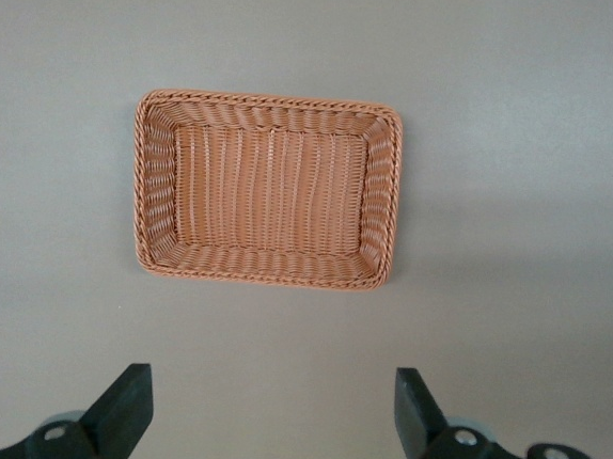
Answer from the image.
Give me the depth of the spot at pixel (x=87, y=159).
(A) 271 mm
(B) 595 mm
(B)
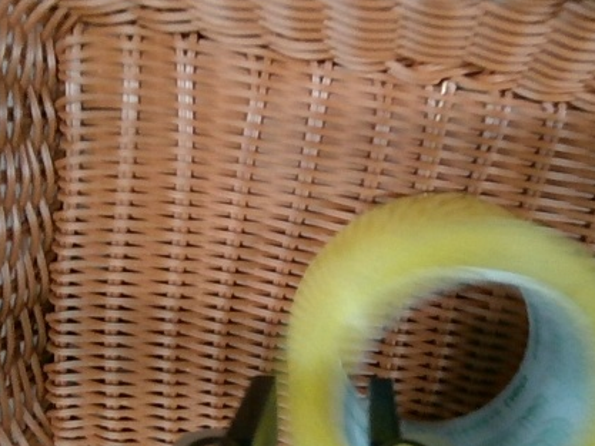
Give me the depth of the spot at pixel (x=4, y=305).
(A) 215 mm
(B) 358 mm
(A)
